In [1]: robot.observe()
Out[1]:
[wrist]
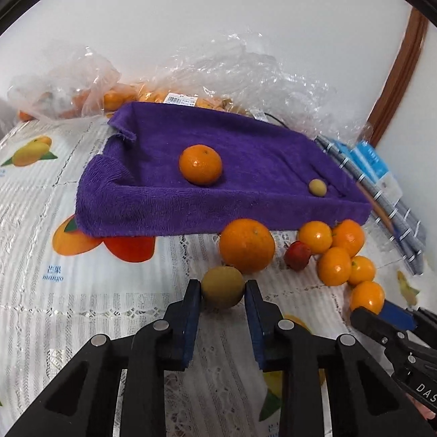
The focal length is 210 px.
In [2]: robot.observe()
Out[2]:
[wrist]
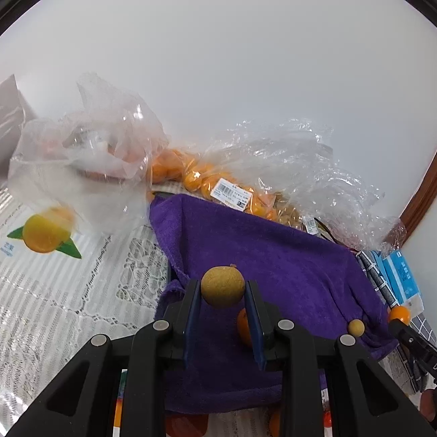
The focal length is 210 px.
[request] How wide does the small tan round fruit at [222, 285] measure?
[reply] It measures about 1.0 inches.
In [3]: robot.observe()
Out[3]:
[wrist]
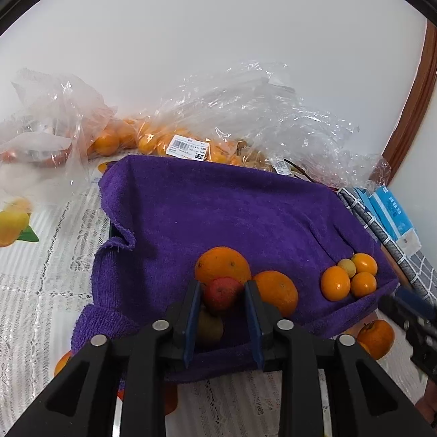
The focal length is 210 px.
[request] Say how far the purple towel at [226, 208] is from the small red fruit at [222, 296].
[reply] Looks like 5.6 inches.
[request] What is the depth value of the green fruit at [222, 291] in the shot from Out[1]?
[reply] Roughly 4.3 inches.
